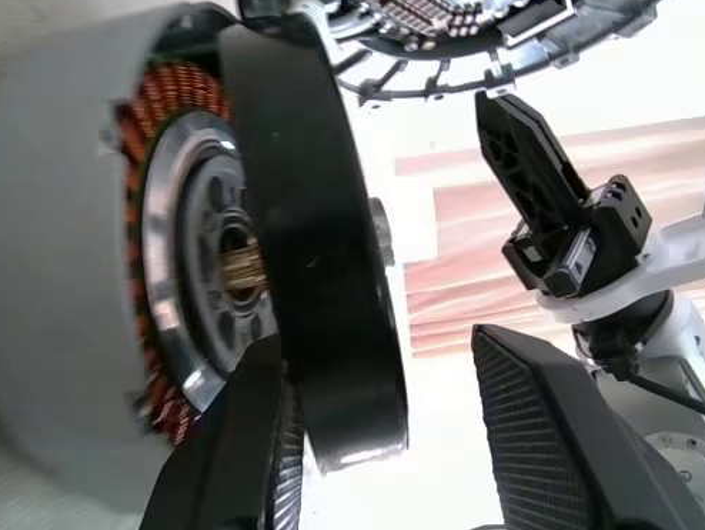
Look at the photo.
The estimated depth of the black spoked rotor at x=311, y=232 from the camera is 69 millimeters.
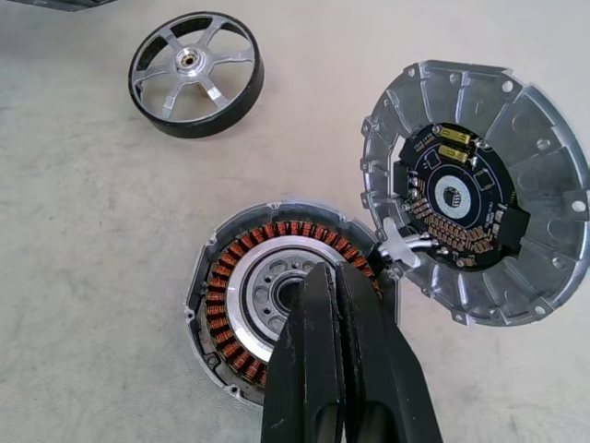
The estimated depth of the spot at pixel x=256, y=176 from the camera is 189 millimeters.
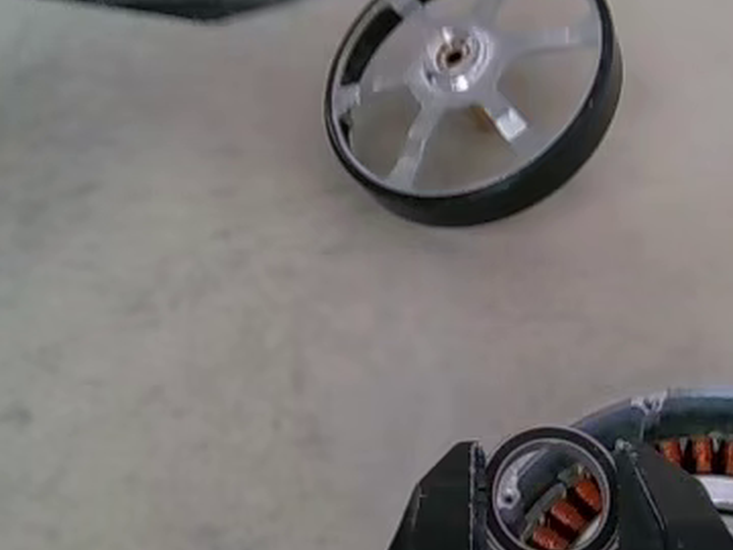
The estimated depth of the spoked rotor at x=475, y=80 from the camera is 209 millimeters.
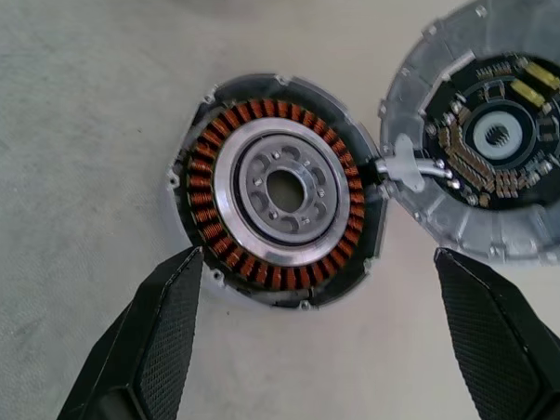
The estimated depth of the motor housing at x=276, y=228 from the camera is 143 millimeters.
